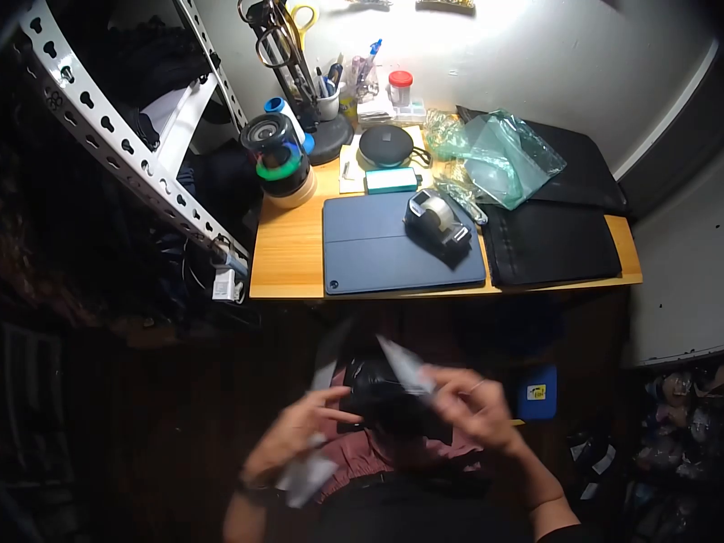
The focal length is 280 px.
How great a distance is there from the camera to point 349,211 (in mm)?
437

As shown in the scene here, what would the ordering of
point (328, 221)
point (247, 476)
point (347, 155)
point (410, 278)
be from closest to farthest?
point (247, 476) → point (410, 278) → point (328, 221) → point (347, 155)

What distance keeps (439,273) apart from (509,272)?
0.11 meters

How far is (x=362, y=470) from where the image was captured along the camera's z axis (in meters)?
0.36

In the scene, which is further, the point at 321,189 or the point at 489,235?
the point at 321,189

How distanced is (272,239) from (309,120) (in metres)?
0.23

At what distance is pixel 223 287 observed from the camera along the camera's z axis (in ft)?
1.34

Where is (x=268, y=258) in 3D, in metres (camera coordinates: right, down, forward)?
(-0.150, -0.021, 0.428)

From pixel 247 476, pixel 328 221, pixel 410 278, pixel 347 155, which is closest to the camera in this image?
pixel 247 476

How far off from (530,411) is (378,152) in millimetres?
687

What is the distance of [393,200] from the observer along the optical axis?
1.440 ft

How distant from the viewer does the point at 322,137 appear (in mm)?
469

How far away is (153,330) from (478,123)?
1160 millimetres

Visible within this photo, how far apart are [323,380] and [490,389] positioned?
0.32 meters

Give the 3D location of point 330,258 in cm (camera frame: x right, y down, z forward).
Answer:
(-4.7, -2.0, 41.5)

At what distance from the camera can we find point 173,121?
0.25 meters

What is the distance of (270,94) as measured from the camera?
1.577ft

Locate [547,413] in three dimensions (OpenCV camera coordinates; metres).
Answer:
(0.450, 0.342, 0.497)

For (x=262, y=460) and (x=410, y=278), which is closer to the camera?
(x=262, y=460)

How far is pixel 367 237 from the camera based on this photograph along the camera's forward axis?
0.42 m

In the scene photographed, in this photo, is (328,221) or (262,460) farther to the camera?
(328,221)

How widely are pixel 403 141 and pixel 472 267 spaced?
9.54 inches

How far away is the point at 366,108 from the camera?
449 mm
